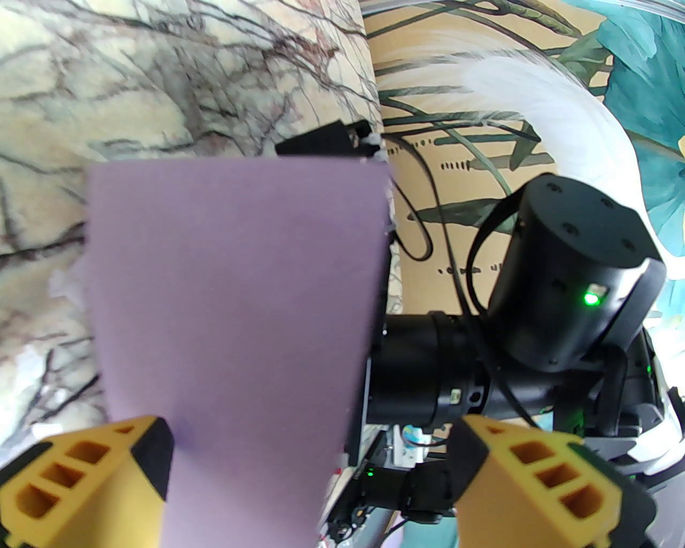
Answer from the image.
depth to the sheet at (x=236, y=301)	9.1 cm
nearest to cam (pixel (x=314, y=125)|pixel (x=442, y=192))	Pixel (x=314, y=125)
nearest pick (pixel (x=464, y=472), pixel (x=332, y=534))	Pixel (x=464, y=472)
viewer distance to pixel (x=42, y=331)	11.5 cm
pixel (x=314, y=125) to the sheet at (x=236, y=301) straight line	28.7 cm
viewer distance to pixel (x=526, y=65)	46.3 cm
